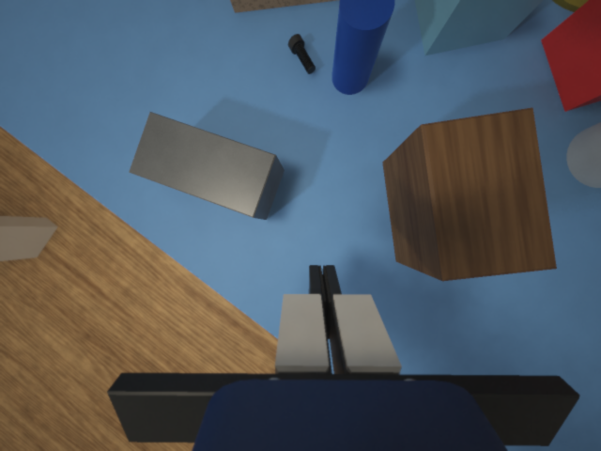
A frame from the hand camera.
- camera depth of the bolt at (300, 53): 7.3 inches
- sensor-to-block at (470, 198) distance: 4.6 inches
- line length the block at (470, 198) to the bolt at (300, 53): 6.5 inches
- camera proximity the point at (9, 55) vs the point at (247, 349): the point at (9, 55)
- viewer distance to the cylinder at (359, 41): 5.4 inches
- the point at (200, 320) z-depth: 41.9 inches
